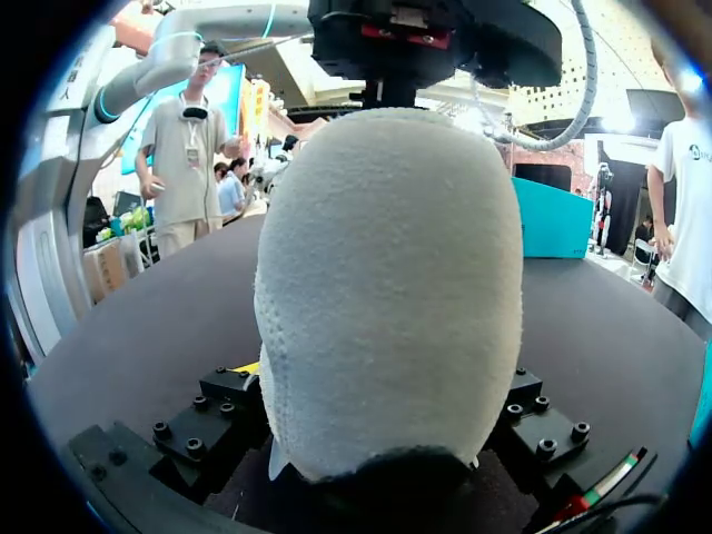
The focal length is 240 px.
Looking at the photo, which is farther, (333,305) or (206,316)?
(206,316)

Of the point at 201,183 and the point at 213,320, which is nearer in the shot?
the point at 213,320

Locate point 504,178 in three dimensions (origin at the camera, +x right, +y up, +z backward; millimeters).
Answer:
(33, 24, -48)

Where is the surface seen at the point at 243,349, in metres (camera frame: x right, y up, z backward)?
(-0.096, -0.057, -0.149)

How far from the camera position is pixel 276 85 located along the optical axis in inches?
166.07

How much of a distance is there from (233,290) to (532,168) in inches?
254.65

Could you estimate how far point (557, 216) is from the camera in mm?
337

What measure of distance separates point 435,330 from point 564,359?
0.572 feet

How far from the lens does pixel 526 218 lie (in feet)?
1.095

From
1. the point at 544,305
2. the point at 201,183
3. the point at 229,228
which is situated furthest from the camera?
the point at 201,183

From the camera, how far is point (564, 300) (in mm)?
215

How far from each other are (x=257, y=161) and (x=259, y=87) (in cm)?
191.9

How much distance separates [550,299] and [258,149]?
5.279 metres

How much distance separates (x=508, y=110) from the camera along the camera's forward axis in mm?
4236

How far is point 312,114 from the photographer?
5.239 meters

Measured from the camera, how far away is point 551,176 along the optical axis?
3965mm

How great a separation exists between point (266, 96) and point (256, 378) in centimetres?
596.2

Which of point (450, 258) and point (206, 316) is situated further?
point (206, 316)

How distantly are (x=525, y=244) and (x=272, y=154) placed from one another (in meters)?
5.420

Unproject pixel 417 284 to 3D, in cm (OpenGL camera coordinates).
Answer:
(0.9, -0.2, -4.4)

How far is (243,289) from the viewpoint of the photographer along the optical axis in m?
0.240

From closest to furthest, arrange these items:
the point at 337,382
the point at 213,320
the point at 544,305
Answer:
the point at 337,382 < the point at 213,320 < the point at 544,305

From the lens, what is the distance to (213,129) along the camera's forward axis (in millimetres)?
803
